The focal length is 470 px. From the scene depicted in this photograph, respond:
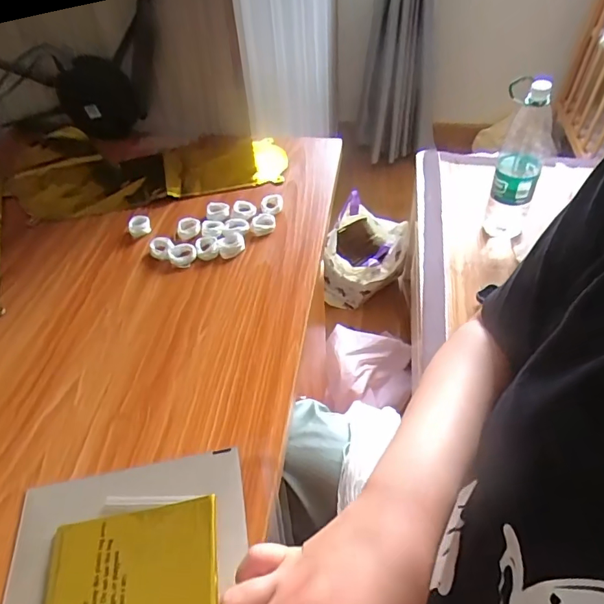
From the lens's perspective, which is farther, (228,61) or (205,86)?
(205,86)

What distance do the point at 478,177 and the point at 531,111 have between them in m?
0.43

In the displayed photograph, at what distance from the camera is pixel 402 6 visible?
54.12 inches

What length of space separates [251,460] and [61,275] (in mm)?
316

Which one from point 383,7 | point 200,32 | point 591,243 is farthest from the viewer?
point 383,7

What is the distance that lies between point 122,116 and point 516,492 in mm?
706

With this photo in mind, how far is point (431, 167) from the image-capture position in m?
1.20

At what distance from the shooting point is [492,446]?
299 mm

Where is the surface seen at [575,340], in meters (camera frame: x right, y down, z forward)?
(0.154, 0.022, 0.264)

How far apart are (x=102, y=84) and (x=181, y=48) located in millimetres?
145

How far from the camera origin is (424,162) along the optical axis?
3.902 ft

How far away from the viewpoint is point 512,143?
2.893ft

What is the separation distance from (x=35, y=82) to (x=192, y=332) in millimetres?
513

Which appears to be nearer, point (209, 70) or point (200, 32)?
point (200, 32)

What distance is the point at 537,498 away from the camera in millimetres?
257

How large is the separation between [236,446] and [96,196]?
482 millimetres

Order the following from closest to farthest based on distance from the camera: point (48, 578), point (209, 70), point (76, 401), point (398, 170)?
point (48, 578)
point (76, 401)
point (209, 70)
point (398, 170)

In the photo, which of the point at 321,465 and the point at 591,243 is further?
the point at 321,465

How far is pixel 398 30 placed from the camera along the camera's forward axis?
4.765ft

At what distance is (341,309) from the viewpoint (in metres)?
1.45

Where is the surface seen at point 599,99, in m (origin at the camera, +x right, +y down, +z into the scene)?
(0.887, -0.604, 1.395)

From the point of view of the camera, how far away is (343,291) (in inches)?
55.82

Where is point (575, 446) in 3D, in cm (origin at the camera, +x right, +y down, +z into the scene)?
(14.2, 7.5, 24.2)
